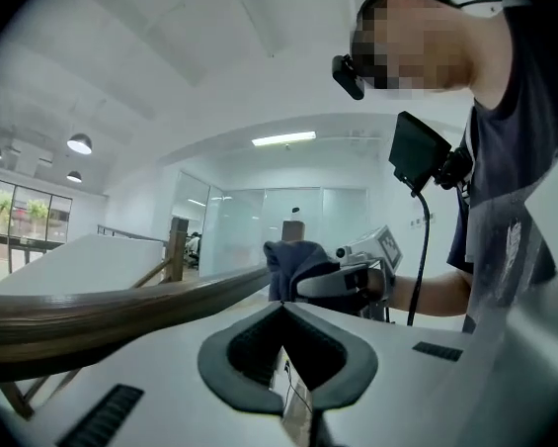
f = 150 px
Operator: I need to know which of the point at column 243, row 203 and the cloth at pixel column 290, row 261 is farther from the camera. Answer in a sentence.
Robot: Of the two, the point at column 243, row 203 and the cloth at pixel column 290, row 261, the farther is the point at column 243, row 203.
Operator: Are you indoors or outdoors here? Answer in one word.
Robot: Indoors
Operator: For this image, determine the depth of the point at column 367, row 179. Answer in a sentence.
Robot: The z-distance from the camera to the point at column 367, row 179 is 8.8 feet.
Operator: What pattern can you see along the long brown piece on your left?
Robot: streaky lengthwise lines
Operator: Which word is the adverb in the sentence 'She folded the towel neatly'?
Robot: neatly
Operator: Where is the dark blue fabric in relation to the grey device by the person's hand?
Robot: The fabric is next to the front end of the grey device.
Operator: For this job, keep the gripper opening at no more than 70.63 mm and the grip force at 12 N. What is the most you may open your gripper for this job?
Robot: 70.63 mm
